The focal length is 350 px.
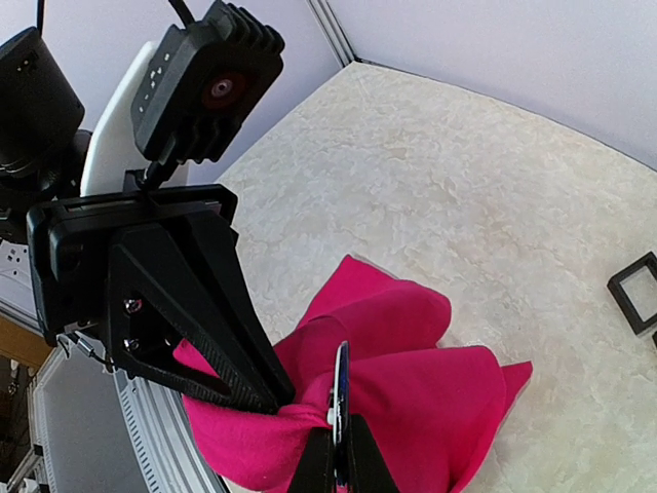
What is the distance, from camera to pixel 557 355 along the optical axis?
0.300m

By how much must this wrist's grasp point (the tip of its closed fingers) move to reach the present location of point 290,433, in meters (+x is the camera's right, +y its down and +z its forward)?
(-0.014, 0.003, 0.001)

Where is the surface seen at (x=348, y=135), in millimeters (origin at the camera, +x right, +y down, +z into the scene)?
(32, -207, 622)

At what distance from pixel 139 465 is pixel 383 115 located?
2.444 feet

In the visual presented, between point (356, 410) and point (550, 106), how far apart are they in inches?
21.63

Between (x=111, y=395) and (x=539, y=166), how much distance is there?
820 millimetres

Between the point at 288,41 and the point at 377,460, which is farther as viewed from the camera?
the point at 288,41

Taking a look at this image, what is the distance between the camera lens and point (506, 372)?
0.307 m

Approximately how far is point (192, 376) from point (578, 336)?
36.5cm

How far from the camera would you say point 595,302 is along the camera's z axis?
30.5 centimetres

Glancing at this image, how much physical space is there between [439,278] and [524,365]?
145 mm

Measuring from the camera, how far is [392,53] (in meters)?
0.674

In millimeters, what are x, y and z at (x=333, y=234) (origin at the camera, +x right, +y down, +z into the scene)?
(3, -19, 511)

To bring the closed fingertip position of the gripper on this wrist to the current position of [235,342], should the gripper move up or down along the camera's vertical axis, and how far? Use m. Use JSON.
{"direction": "up", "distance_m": 0.022}

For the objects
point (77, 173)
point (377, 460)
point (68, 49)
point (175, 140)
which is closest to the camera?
point (377, 460)

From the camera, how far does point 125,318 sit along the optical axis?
0.378 ft

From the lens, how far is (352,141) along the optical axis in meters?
0.607

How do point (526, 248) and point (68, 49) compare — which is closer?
point (526, 248)

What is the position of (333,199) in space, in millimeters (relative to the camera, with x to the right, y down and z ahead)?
(3, -75, 550)

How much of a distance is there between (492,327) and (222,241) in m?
0.320

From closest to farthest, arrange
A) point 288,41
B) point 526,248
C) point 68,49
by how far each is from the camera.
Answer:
point 526,248, point 68,49, point 288,41

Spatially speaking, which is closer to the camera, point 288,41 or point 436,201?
point 436,201

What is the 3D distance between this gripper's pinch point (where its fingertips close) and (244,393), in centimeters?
3.3

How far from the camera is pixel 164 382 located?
0.121m

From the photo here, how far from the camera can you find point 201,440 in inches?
4.58

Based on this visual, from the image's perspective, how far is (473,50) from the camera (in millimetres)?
493

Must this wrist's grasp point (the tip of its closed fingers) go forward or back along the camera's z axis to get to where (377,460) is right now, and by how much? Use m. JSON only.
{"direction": "back", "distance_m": 0.026}
